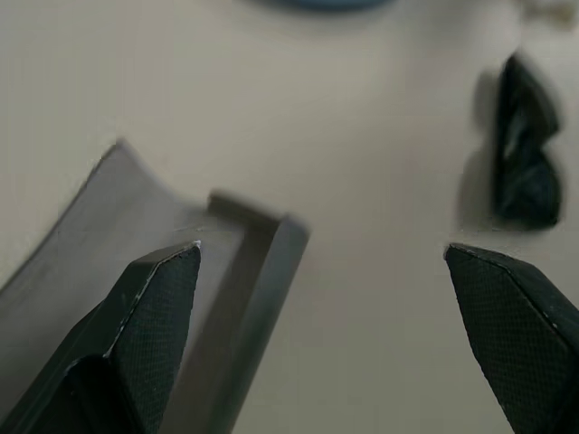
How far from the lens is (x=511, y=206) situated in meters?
0.209

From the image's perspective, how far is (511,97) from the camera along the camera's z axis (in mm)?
238

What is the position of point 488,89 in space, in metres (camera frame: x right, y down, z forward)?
(0.148, -0.098, 0.265)

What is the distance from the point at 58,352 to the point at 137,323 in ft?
0.042

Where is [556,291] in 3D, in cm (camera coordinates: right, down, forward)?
(5.1, 1.4, 6.9)

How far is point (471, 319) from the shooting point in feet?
0.295

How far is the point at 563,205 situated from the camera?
0.730ft

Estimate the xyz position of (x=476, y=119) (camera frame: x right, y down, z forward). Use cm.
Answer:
(13.0, -7.1, 24.9)

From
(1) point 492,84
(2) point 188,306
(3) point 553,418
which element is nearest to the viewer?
(3) point 553,418

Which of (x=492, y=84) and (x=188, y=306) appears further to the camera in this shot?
(x=492, y=84)

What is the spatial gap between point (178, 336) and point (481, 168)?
0.713ft

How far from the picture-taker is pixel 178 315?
0.278 feet

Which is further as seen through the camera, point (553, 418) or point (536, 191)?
point (536, 191)

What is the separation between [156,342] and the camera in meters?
0.071

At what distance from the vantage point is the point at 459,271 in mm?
97

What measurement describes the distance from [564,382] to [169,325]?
7.5cm

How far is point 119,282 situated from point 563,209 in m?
0.254

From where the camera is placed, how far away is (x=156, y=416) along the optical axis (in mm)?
70

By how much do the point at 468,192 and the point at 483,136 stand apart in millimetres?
52

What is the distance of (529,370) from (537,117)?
0.724ft

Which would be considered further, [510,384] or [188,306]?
[188,306]

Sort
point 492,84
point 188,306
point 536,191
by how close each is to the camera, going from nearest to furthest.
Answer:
point 188,306 → point 536,191 → point 492,84

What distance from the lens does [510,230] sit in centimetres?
20.9
